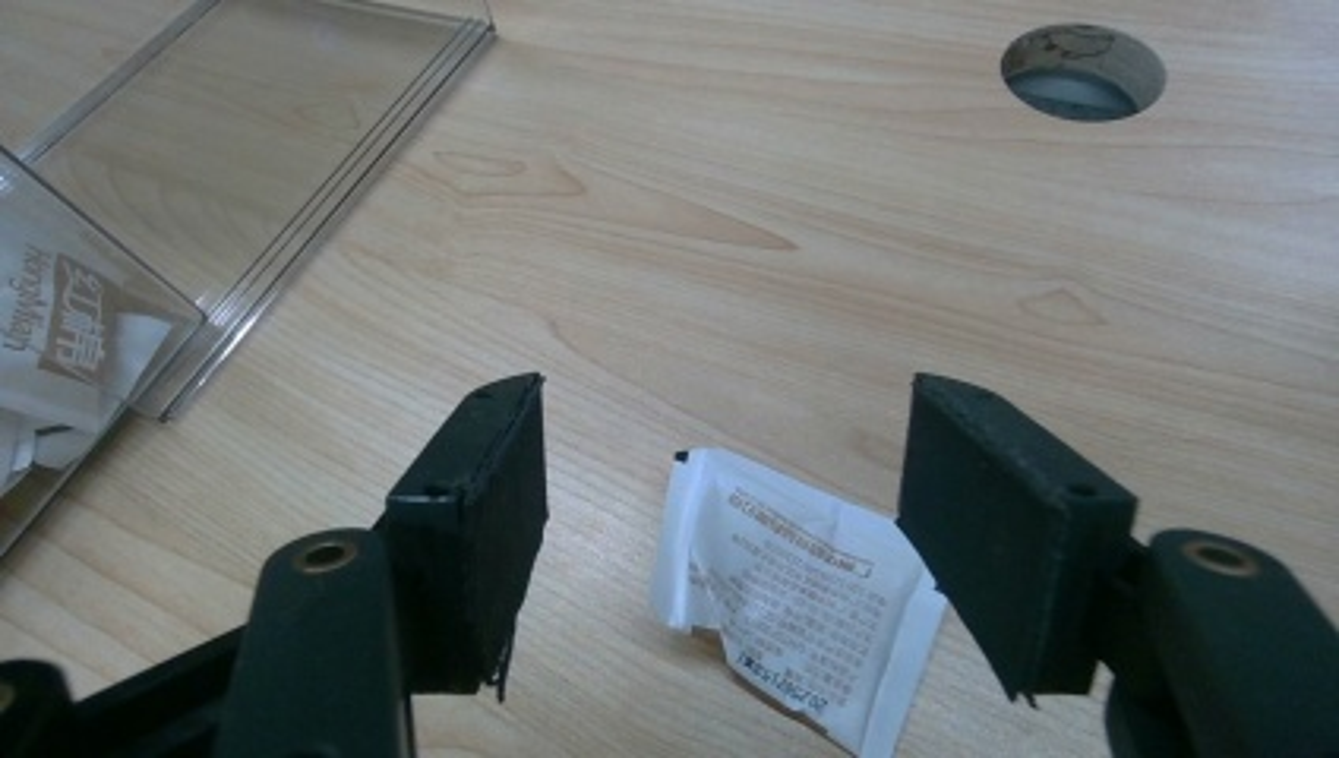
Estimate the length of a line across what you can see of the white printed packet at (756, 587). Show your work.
Real size ≈ 6.1 cm
Edges: (658, 546), (926, 659)
Apparent size = √((926 − 658)² + (659 − 546)²) = 291 px
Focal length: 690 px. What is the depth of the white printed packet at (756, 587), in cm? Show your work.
Depth = focal length × real size / apparent size = 690 × 6.1 / 291 = 14.5 cm
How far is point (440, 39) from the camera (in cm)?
27.4
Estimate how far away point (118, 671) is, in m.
0.165
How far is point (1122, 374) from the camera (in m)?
0.171
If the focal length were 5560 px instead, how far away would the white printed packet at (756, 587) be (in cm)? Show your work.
Depth = focal length × real size / apparent size = 5560 × 6.1 / 291 = 116.5 cm
